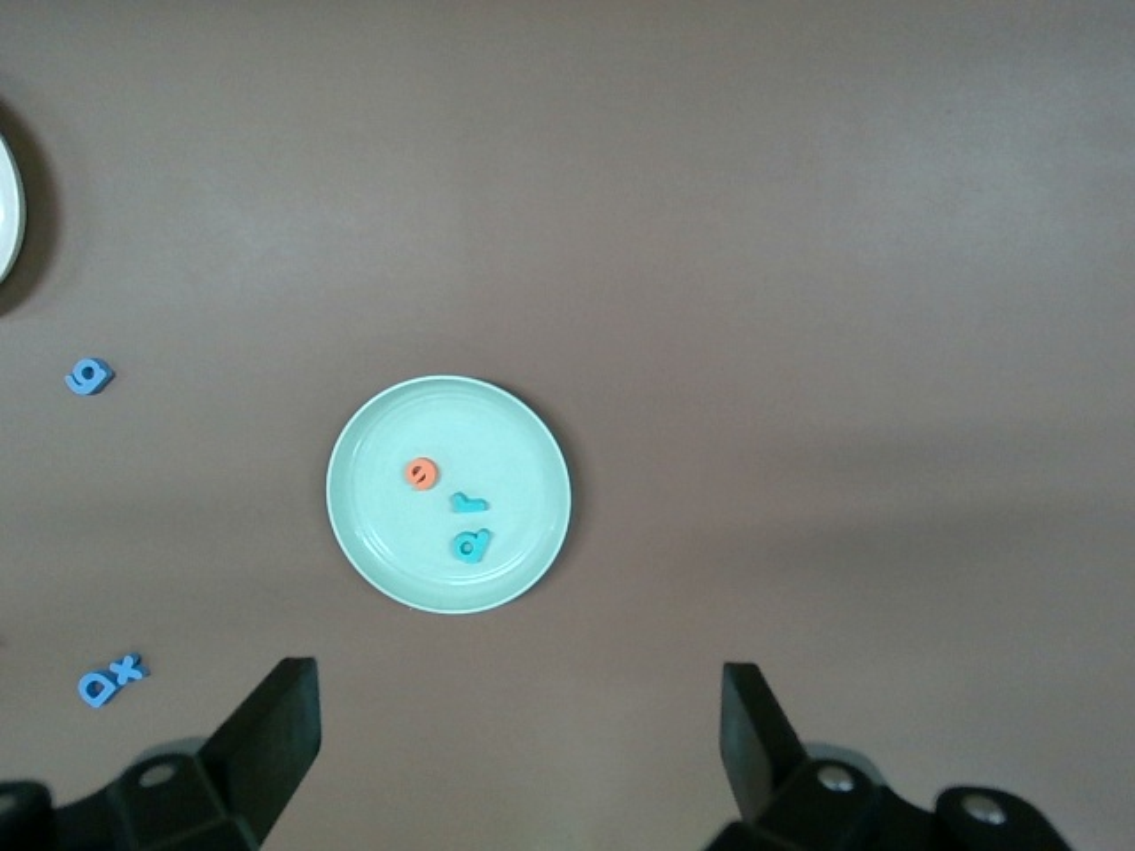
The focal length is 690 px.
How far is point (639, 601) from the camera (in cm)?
58.9
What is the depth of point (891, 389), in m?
0.55
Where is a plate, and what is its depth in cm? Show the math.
Pixel: (454, 541)
Edge pixels: (327, 494), (570, 494)
Span in pixels = 570 - 327 = 243 px
Actual span ≈ 19.8 cm
Distance = focal length × actual span / span in pixels = 690 × 19.8 / 243 = 56.2 cm
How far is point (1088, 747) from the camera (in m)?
0.60
